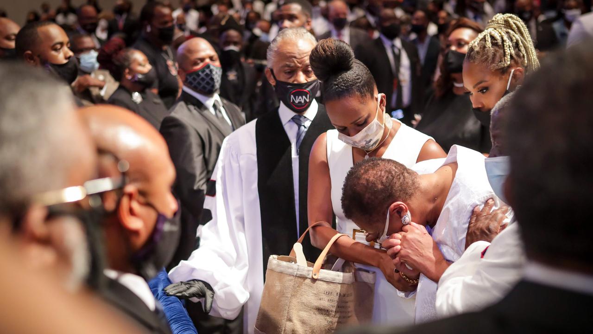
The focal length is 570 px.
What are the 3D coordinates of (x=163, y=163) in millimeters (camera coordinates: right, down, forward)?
(-306, -9, 1319)

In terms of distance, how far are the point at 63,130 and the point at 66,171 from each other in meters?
0.08

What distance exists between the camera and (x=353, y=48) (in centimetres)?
711

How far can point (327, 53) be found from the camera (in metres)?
2.64

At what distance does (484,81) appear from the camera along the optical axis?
8.86ft

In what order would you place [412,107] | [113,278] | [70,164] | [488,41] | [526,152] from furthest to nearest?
[412,107] > [488,41] > [113,278] > [70,164] > [526,152]

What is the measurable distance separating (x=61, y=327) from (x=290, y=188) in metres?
2.37

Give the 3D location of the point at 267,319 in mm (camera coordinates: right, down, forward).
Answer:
(-119, 626, 2342)

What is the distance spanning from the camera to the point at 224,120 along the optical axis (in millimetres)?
4398

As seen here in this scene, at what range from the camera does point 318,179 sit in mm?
2775

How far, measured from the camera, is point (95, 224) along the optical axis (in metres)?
1.15

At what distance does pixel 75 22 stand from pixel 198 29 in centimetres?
271

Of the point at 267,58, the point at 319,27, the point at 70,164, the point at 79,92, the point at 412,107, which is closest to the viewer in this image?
the point at 70,164

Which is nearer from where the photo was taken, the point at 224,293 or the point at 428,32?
the point at 224,293

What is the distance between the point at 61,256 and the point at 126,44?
726 centimetres

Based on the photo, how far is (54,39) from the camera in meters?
4.23

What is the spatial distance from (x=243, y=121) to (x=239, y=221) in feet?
5.59

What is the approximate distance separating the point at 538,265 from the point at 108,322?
0.75 metres

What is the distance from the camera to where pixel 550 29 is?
8.23 metres

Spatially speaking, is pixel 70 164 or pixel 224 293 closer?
pixel 70 164

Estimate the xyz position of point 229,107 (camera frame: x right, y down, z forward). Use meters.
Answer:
(-0.55, -0.48, 4.66)

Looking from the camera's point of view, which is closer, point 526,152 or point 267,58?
point 526,152

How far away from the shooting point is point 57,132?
3.42 ft
